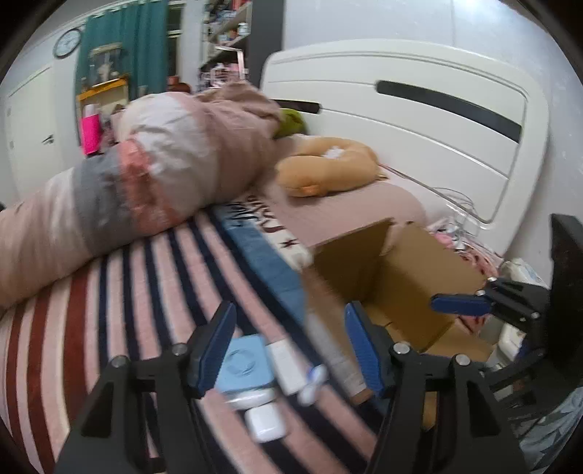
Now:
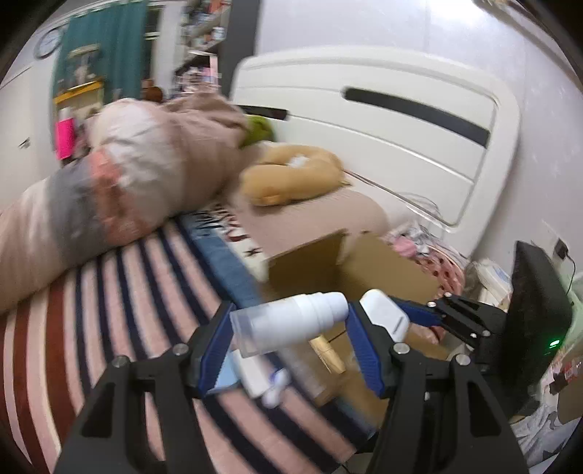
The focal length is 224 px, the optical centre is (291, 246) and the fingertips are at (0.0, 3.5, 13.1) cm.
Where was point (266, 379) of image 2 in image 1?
[302, 375]
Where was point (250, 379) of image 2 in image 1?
[285, 375]
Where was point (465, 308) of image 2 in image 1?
[511, 291]
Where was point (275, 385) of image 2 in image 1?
[312, 383]
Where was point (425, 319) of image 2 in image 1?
[474, 310]
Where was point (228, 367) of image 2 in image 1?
[263, 362]
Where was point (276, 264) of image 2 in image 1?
[321, 252]
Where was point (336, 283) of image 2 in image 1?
[380, 276]
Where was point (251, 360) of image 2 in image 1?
[288, 355]
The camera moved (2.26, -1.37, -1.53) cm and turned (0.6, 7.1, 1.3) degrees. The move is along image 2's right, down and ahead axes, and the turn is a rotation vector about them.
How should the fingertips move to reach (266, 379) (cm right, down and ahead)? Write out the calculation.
In image 1: (302, 375)
Lens distortion: too large to triangulate
Depth ≈ 28.3 cm
Right of the camera ≈ -3.6 cm
Down from the camera ≈ 19.3 cm
From the fingertips = (right, down, depth) - fingertips = (-3.6, 19.3, 28.3) - (0.0, 3.5, 13.1) = (-3.6, 15.8, 15.2) cm
Is that point where the fingertips would close? no
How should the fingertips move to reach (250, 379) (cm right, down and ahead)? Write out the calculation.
In image 1: (285, 375)
Lens distortion: too large to triangulate
Depth ≈ 27.9 cm
Right of the camera ≈ -5.8 cm
Down from the camera ≈ 19.1 cm
From the fingertips = (right, down, depth) - fingertips = (-5.8, 19.1, 27.9) - (0.0, 3.5, 13.1) = (-5.8, 15.6, 14.8) cm
Is that point where the fingertips would close? no
